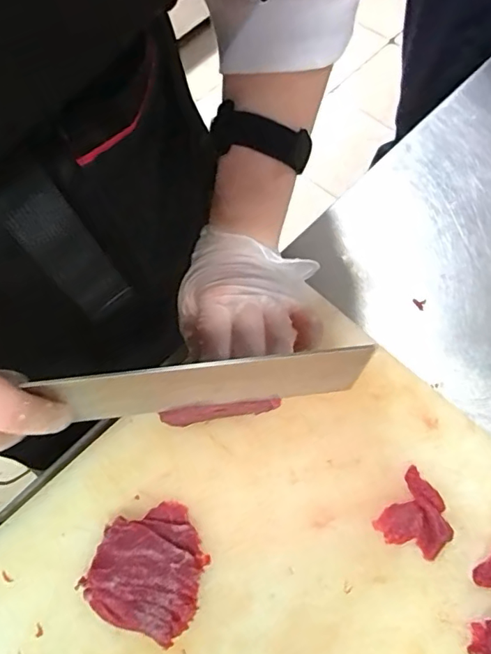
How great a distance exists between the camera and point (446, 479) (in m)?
0.310

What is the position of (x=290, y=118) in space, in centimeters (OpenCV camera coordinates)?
(2.9, -13.5, 32.2)

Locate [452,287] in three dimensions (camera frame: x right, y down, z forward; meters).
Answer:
(0.171, -0.032, 0.406)

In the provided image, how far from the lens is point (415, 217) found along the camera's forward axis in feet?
1.431

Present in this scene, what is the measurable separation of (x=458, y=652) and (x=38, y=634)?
9.51 inches

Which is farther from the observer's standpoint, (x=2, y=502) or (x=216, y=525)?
(x=2, y=502)

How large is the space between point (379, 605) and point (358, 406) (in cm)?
11.8

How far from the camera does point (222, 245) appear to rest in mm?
344

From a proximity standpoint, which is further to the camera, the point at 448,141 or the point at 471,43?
the point at 471,43

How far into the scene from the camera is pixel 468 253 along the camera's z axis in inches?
16.38

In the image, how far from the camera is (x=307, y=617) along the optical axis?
0.940 ft

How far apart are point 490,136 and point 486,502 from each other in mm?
337

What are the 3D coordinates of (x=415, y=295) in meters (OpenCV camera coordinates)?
(0.139, -0.026, 0.405)

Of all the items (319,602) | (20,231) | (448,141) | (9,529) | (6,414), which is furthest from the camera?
(448,141)

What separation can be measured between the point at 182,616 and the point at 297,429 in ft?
0.426

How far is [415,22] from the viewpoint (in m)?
0.623

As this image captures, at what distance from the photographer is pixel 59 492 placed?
324mm

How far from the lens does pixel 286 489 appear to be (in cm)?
31.7

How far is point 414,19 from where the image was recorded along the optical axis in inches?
24.56

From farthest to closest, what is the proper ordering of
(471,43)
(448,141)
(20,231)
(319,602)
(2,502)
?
1. (2,502)
2. (471,43)
3. (448,141)
4. (319,602)
5. (20,231)

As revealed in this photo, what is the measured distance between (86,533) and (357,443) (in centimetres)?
18.3

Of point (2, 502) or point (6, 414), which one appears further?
point (2, 502)

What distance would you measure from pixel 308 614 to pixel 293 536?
1.67 inches
